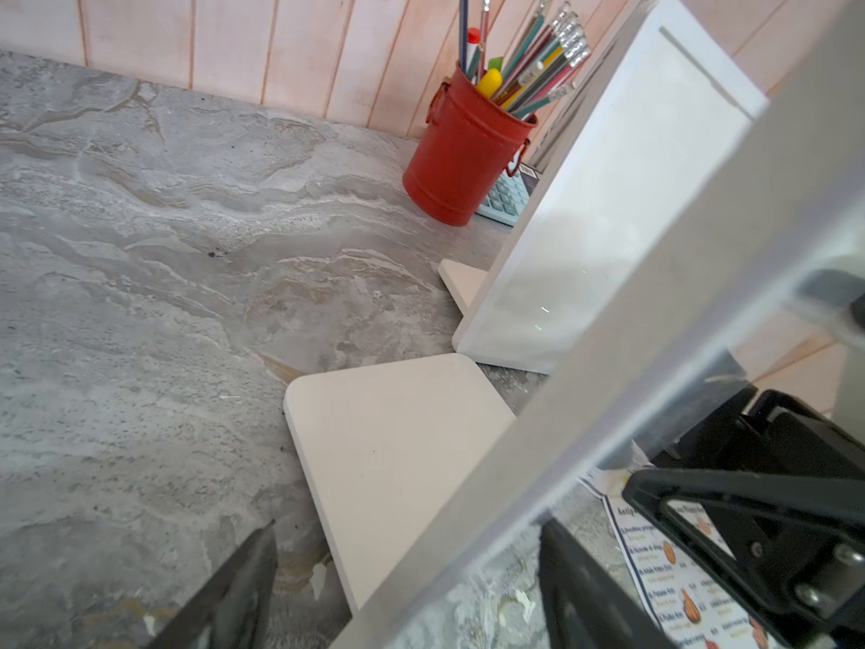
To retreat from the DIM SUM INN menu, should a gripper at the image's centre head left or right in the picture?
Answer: left
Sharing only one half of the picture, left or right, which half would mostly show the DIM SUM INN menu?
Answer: right
